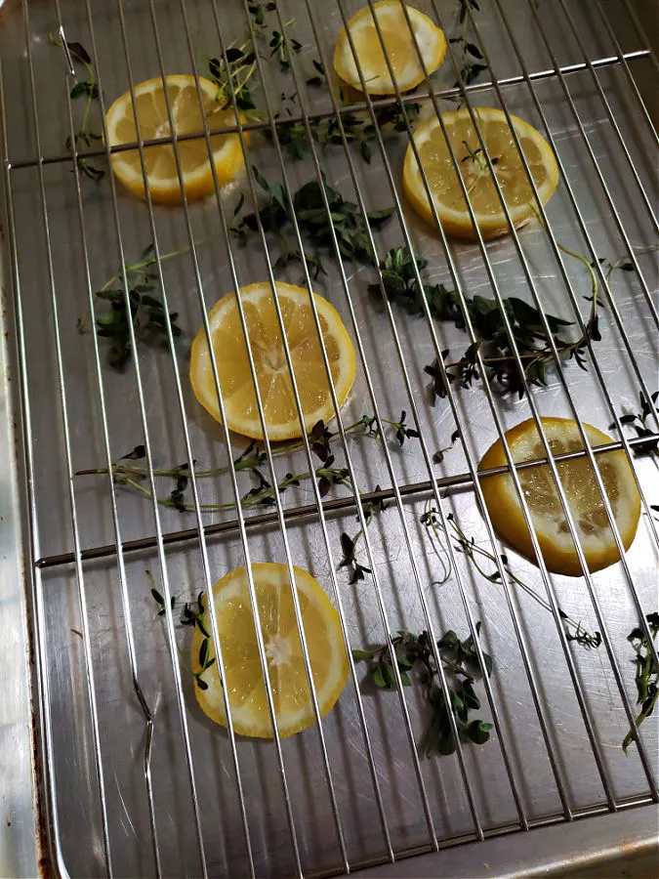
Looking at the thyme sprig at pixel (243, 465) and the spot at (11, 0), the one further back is the spot at (11, 0).
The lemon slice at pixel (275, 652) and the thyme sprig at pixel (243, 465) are 6.9 centimetres apart.
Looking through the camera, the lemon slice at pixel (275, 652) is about 36.3 centimetres away.
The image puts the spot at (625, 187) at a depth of 43.9 centimetres.
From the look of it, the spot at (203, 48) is 45.8 centimetres from the camera.
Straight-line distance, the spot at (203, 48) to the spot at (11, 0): 8.7 centimetres.
